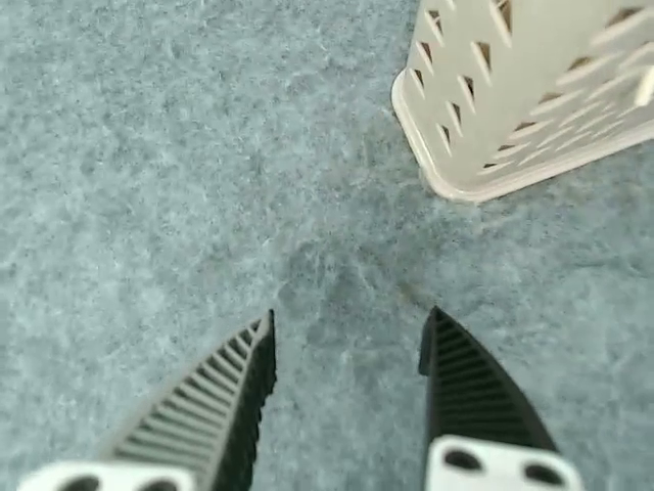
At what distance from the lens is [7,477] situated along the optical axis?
179 mm

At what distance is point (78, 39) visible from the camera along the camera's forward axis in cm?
21.4

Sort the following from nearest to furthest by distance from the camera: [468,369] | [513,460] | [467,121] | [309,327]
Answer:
[513,460], [468,369], [467,121], [309,327]

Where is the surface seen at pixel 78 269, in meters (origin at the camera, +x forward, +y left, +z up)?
(0.193, 0.103, -0.009)

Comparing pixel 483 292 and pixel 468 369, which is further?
pixel 483 292

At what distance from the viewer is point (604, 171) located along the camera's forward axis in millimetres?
181

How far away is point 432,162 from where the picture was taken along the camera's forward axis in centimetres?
18.6

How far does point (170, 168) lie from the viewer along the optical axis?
19.8 cm

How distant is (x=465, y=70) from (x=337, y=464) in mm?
142

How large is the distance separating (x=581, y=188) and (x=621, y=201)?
0.01 metres

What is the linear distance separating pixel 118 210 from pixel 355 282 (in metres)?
0.10

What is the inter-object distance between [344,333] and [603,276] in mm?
101

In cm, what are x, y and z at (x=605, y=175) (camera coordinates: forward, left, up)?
(18.1, -11.0, 2.8)

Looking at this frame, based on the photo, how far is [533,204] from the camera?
0.18m

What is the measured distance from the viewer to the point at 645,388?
16.8 centimetres

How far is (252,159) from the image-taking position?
196 mm

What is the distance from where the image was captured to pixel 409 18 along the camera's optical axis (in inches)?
7.88

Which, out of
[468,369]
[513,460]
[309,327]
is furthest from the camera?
[309,327]

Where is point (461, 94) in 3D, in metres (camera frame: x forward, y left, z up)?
(0.143, -0.042, 0.048)

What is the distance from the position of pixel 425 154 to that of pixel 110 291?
14.0cm

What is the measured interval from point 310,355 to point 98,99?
5.78 inches

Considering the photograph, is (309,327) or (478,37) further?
(309,327)

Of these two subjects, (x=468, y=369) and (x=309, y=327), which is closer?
(x=468, y=369)
